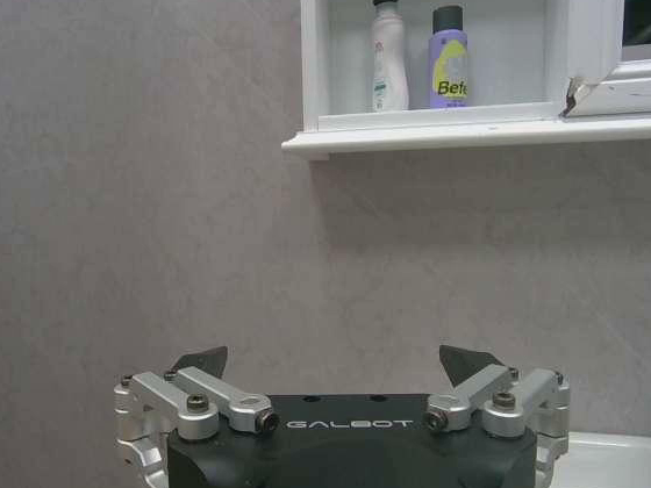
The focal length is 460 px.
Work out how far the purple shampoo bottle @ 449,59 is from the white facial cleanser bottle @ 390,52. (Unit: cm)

7.1 centimetres

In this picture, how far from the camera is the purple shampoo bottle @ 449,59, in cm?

52.8 centimetres

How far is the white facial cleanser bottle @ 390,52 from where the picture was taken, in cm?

55.2 centimetres

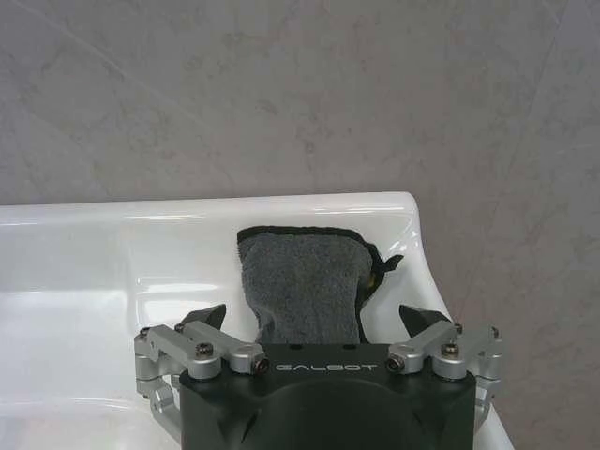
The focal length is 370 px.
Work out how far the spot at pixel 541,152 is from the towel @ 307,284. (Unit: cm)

20.5 centimetres

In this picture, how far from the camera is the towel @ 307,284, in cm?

20.8 centimetres

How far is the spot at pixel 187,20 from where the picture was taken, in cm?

20.8 centimetres

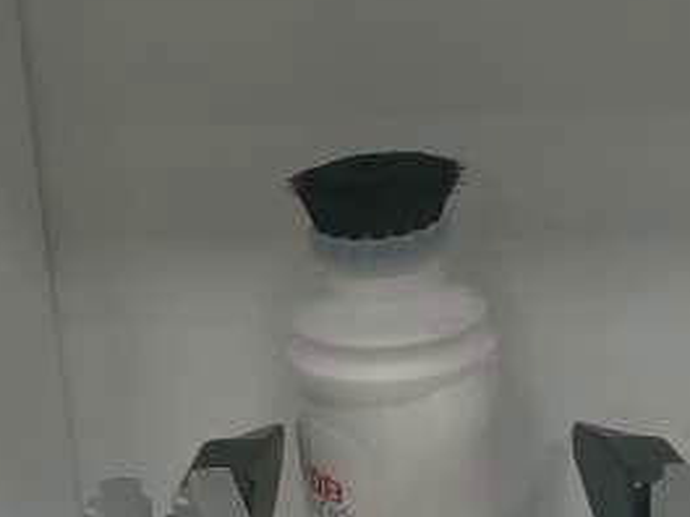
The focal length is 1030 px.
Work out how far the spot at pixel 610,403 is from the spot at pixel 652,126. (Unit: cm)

6.2 centimetres

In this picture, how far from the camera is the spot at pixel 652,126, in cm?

21.4 centimetres

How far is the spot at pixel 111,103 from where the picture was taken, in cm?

22.8 centimetres

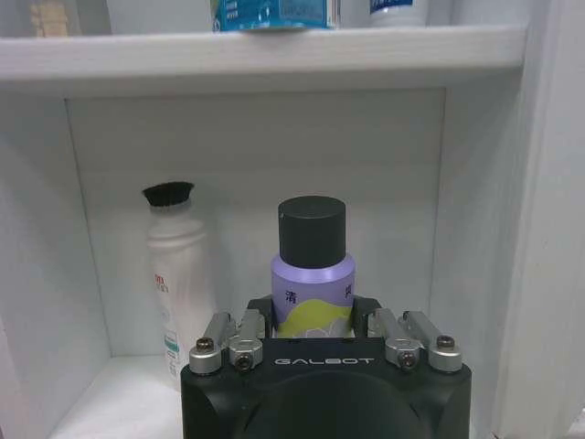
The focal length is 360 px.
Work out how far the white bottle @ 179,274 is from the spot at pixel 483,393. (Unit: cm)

19.0 centimetres

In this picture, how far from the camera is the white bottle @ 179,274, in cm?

22.4 centimetres

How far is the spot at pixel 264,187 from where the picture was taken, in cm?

26.1 centimetres

